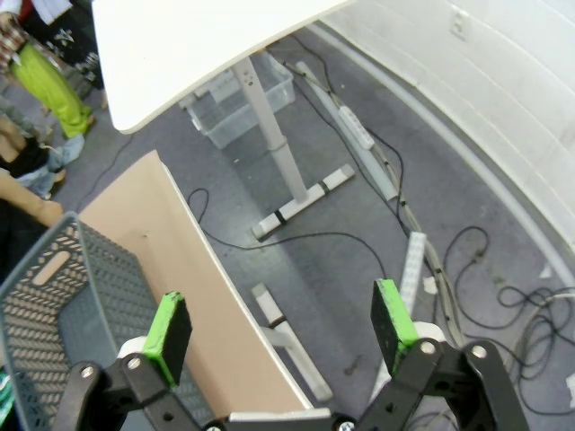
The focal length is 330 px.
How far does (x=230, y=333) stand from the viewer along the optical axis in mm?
361

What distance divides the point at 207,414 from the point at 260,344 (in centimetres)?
10.3

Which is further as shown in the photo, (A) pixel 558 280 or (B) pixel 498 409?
(A) pixel 558 280

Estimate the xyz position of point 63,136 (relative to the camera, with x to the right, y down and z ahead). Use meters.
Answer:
(-1.815, -0.707, 2.148)

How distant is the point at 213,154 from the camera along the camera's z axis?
5.390ft

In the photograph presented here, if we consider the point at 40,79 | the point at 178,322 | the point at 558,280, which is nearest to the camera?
the point at 178,322

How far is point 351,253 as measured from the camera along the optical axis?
1279mm

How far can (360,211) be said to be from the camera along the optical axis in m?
1.332

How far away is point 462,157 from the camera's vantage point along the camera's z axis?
4.244 feet

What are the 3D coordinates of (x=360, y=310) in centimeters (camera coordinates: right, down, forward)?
(27.5, 32.4, 118.9)

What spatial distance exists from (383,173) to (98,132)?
194.9 centimetres

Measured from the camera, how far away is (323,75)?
1665 millimetres

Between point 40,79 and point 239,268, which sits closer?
point 239,268

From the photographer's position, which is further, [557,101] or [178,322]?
[557,101]

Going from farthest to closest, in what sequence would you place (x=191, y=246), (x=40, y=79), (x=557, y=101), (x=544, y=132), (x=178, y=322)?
(x=40, y=79) > (x=544, y=132) > (x=557, y=101) > (x=191, y=246) > (x=178, y=322)

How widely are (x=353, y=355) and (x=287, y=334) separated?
0.266 meters

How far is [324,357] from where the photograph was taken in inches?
45.53

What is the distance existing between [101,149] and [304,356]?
72.46 inches

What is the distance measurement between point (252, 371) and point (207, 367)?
0.186 ft

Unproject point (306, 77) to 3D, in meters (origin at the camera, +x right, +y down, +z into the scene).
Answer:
(0.105, -0.806, 1.678)

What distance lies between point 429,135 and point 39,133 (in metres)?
2.794

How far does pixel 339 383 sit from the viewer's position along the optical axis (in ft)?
3.625

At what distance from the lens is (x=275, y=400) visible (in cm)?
32.0
